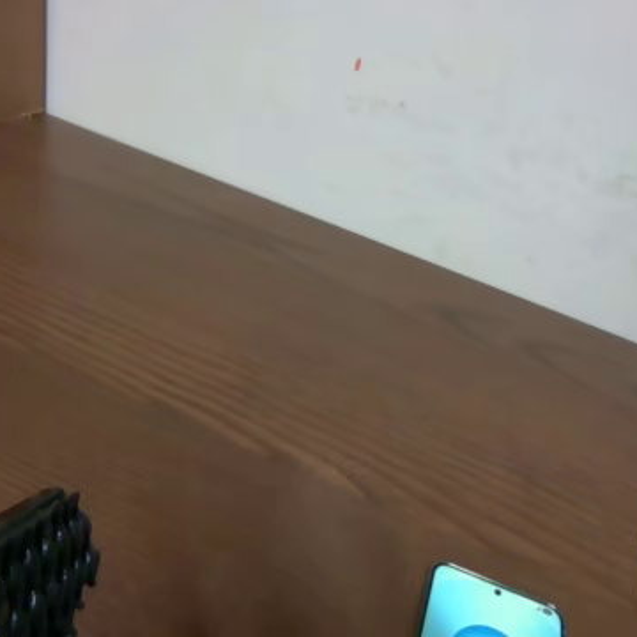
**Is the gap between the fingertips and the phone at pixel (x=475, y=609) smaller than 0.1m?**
No

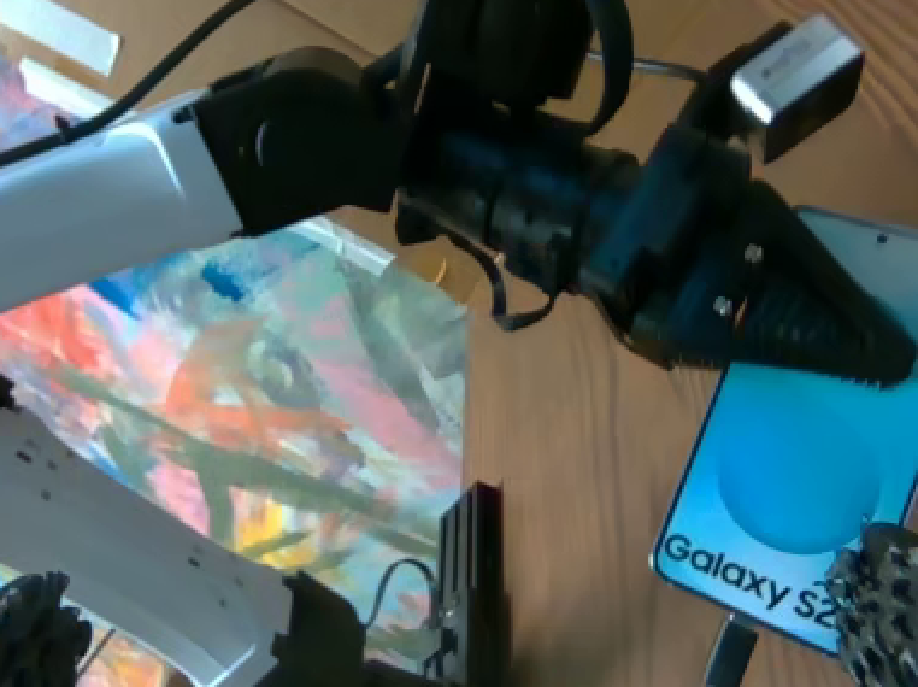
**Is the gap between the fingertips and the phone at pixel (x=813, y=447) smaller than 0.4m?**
Yes

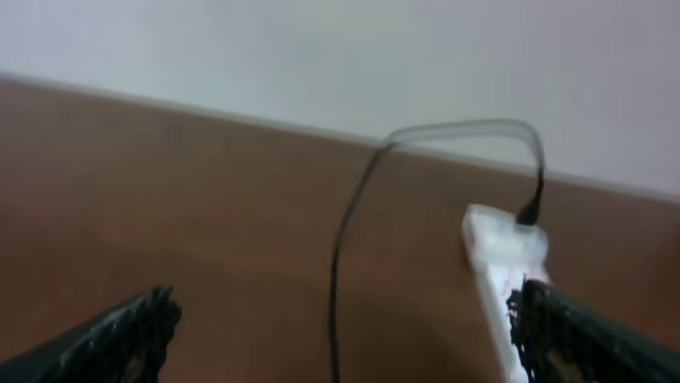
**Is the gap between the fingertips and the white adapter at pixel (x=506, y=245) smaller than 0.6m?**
Yes

